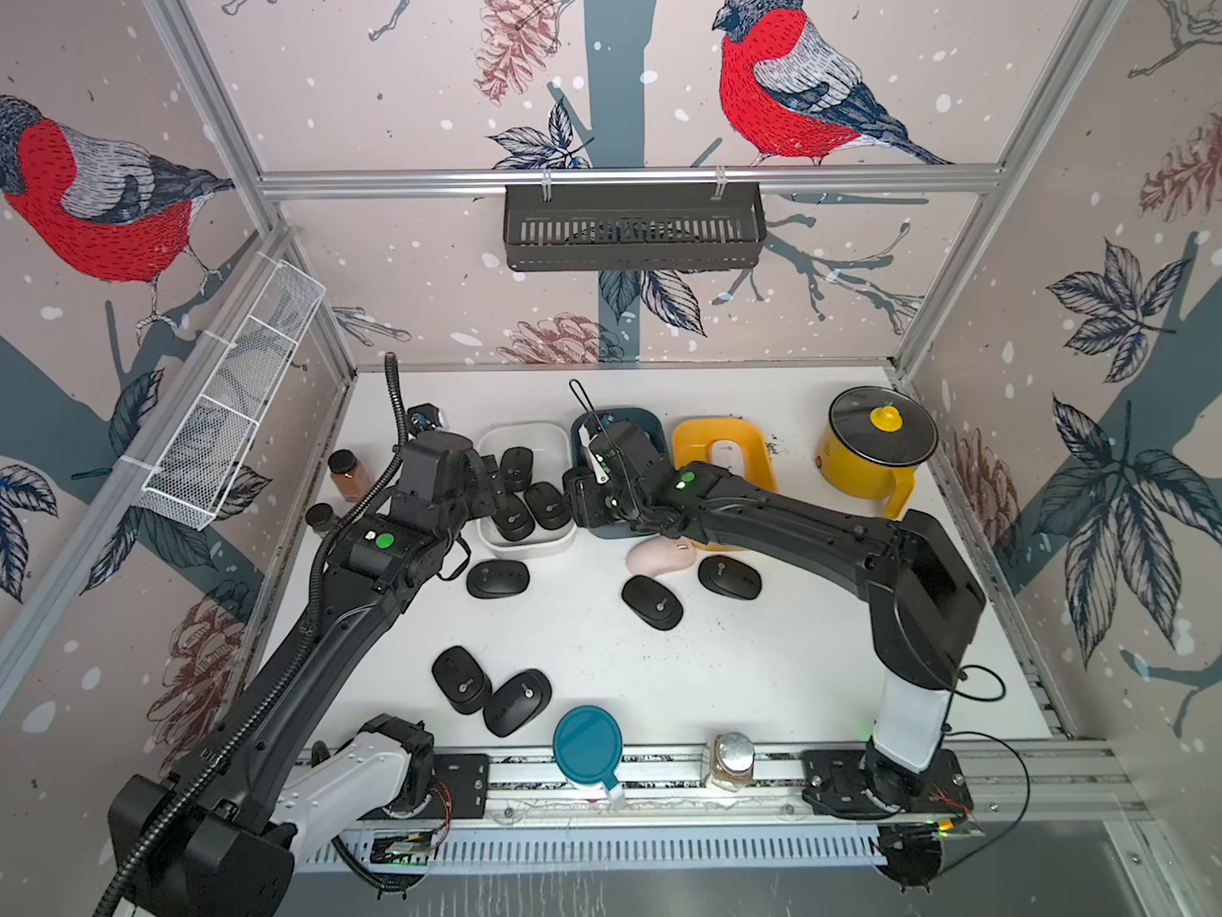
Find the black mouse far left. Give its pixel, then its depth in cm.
(486, 578), 90.8 cm
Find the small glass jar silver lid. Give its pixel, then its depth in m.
(733, 754), 0.673 m
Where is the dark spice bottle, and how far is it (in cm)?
(318, 516), 89.2 cm
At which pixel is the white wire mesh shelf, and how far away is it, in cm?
(198, 464), 81.2 cm
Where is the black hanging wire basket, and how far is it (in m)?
(547, 228), 0.957 m
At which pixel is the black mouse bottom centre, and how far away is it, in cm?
(520, 699), 79.2 cm
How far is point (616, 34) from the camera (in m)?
0.825
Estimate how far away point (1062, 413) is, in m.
0.816
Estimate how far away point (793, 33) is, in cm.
82.2
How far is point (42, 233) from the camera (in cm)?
61.5
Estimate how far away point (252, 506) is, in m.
0.967
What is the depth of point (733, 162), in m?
0.956
